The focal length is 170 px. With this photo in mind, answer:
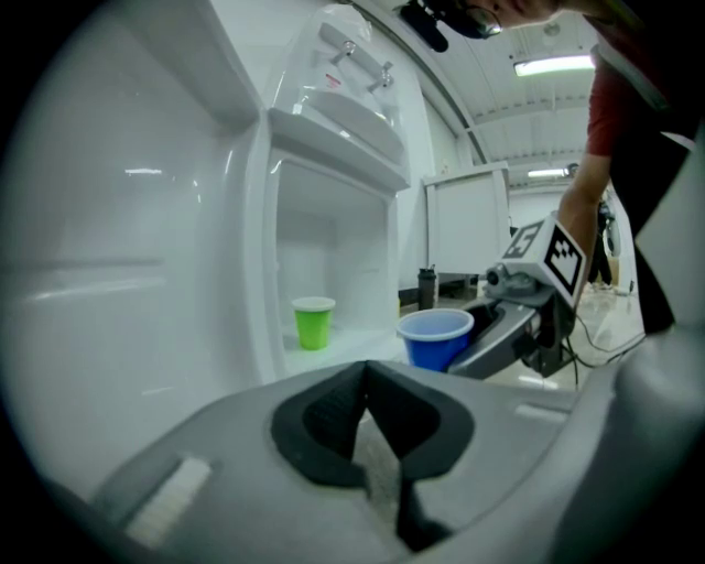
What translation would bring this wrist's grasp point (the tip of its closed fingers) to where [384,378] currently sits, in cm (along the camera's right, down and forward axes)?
(0.6, 0.0, -2.8)

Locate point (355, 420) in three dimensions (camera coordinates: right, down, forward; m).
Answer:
(-0.003, 0.085, 0.083)

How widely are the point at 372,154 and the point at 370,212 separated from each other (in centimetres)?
13.7

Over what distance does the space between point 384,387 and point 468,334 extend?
0.097m

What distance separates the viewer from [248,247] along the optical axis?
0.133 m

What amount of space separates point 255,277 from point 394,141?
0.321 m

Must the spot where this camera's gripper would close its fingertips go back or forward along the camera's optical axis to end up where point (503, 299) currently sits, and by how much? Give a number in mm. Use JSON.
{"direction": "forward", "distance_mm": 42}

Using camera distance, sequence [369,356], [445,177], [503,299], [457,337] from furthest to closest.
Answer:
[445,177] → [369,356] → [503,299] → [457,337]

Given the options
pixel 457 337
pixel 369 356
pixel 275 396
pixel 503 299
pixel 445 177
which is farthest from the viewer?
pixel 445 177

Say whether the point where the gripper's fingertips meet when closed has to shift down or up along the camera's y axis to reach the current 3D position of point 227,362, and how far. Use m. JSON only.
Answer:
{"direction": "down", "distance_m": 0.023}

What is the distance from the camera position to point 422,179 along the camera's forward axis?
3.450 ft

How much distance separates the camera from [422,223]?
1.060m

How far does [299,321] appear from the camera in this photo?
0.841 ft

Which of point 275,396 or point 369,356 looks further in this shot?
point 369,356

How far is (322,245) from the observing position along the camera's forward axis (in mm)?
412

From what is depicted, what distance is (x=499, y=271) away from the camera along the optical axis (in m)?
0.157

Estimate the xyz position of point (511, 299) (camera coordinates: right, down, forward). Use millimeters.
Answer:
(162, 21, 140)

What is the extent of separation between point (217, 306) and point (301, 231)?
0.947 feet

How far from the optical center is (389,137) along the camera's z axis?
0.785 ft

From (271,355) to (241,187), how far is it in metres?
0.185

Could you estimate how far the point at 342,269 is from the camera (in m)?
0.435

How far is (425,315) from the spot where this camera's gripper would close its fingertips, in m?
0.090

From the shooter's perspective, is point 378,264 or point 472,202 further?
point 472,202

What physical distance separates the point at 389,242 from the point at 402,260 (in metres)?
0.606

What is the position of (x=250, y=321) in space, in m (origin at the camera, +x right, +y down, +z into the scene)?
(-0.101, 0.038, 0.135)

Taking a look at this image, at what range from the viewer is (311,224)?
1.266 ft

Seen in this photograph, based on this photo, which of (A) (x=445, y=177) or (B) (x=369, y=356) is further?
(A) (x=445, y=177)
